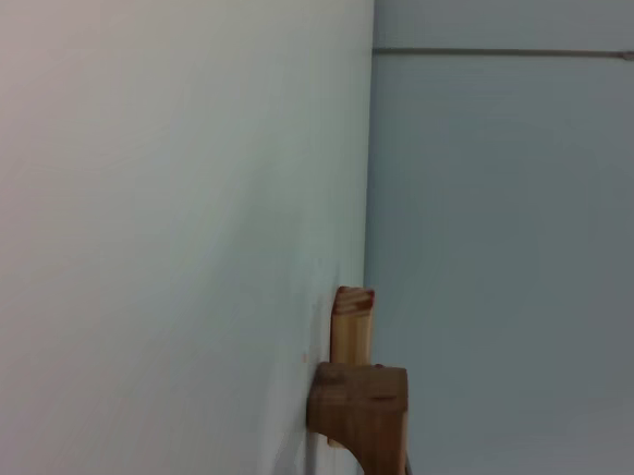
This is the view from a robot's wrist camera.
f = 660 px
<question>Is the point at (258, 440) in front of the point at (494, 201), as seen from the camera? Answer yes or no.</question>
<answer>yes</answer>
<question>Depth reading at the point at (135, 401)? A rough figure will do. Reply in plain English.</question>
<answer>About 0.07 metres.</answer>
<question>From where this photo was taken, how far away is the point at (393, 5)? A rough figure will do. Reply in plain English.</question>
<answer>Looks like 0.44 metres.</answer>
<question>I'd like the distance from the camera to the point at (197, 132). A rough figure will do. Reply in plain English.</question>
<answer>It's roughly 0.08 metres from the lens.</answer>
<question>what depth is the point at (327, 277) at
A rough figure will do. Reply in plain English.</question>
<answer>That's 0.25 metres.</answer>
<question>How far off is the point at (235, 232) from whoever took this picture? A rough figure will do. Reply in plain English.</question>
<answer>It's about 0.11 metres away.</answer>
